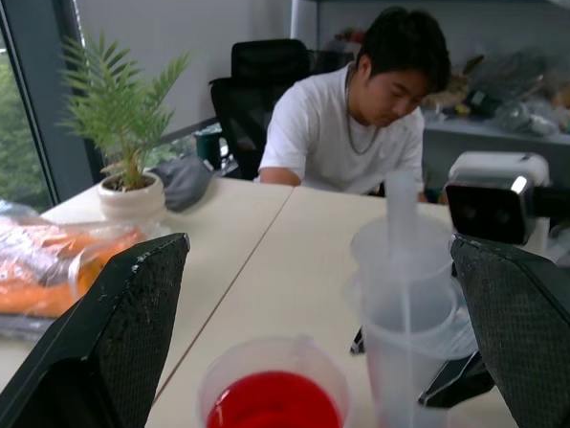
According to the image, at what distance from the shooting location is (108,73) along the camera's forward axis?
1.573 ft

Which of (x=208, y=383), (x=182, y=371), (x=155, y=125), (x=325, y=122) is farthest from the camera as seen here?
(x=325, y=122)

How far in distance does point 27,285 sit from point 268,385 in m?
0.272

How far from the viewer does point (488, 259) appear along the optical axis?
0.085m

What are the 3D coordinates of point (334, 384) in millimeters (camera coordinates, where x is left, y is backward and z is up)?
(-32, -243, -111)

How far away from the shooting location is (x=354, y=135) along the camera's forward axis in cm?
101.8

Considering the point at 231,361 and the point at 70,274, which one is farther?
the point at 70,274

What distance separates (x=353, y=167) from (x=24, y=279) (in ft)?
2.760

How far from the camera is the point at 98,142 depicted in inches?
19.52

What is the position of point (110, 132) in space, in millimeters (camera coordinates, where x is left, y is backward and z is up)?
(227, -491, 106)

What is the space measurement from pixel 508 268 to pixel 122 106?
498 mm

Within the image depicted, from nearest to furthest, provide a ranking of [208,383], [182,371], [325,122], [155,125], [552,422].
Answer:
1. [552,422]
2. [208,383]
3. [182,371]
4. [155,125]
5. [325,122]

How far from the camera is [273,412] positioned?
26.5cm

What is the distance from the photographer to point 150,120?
20.36 inches

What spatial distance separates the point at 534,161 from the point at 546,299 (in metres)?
0.151

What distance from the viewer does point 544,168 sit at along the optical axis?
18.8cm

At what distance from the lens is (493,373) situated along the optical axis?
0.271 feet

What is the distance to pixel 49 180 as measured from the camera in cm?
103.0

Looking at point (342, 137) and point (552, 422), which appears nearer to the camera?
point (552, 422)

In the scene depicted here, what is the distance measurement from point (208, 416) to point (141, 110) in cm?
40.0

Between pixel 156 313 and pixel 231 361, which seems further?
pixel 231 361

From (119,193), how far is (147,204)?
0.137 ft

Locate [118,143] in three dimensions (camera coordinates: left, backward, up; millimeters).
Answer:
(224, -506, 95)
